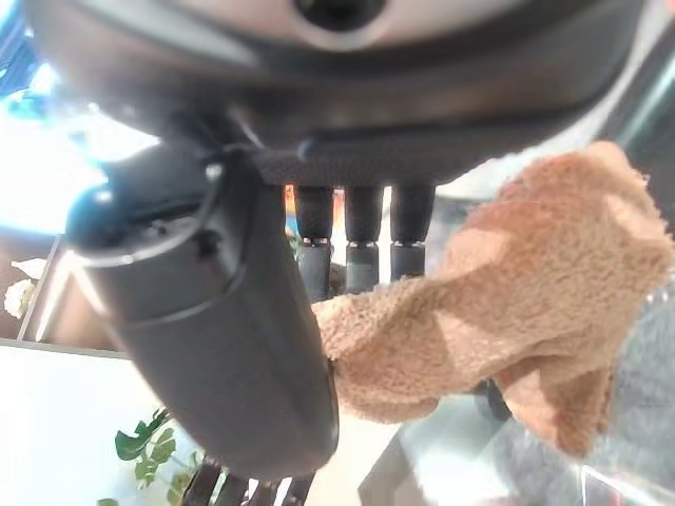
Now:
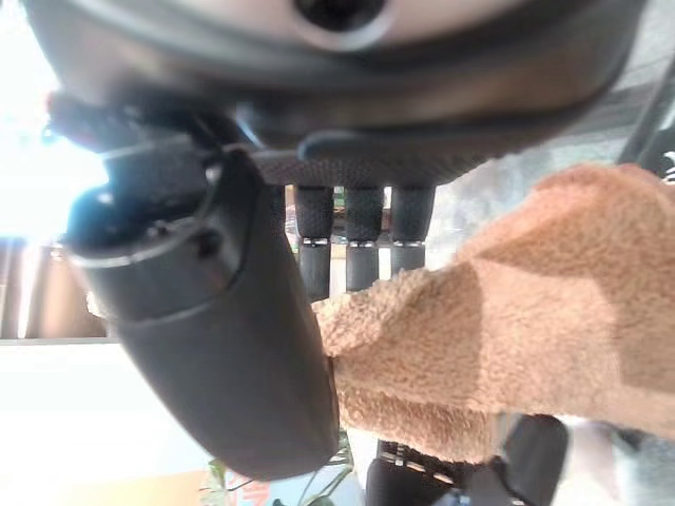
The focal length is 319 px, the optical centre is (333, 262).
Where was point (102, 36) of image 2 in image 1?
on the gripper
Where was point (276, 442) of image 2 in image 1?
on the gripper
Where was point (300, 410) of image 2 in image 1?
on the gripper
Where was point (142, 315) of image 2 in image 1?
on the gripper
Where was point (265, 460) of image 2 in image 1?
on the gripper
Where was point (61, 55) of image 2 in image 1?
on the gripper
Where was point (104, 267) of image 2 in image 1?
on the gripper
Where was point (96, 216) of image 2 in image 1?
on the gripper
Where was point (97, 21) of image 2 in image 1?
on the gripper
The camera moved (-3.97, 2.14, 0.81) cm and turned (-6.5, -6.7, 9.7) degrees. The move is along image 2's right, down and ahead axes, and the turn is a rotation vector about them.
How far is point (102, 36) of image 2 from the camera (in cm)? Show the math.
In image 1: it moves with the camera, so can't triangulate
Depth by eye: about 4.2 cm
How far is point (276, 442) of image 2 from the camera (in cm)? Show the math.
In image 1: it moves with the camera, so can't triangulate
Depth by eye: about 7.3 cm
